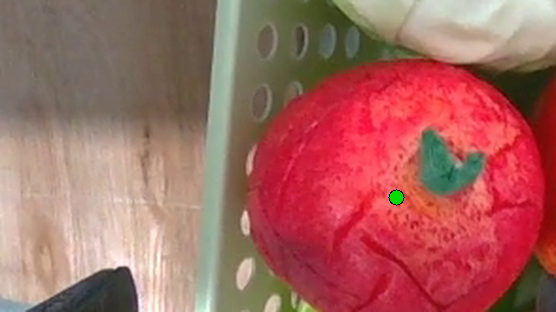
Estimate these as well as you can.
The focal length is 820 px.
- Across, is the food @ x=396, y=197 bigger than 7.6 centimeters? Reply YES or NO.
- NO
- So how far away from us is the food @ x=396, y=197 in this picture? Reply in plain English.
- Relative to the camera, the food @ x=396, y=197 sits at a depth of 15.6 centimeters.
